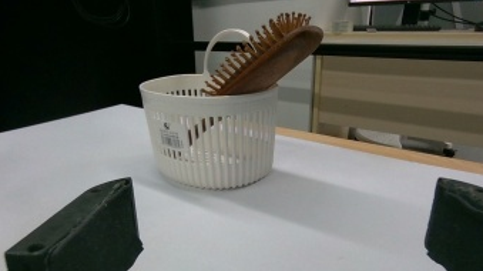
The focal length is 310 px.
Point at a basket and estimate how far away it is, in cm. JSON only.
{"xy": [210, 130], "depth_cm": 30.0}
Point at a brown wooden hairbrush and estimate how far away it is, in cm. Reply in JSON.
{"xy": [262, 60], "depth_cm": 25.8}
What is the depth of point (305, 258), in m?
0.23
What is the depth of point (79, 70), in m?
1.40
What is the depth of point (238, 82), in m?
0.28
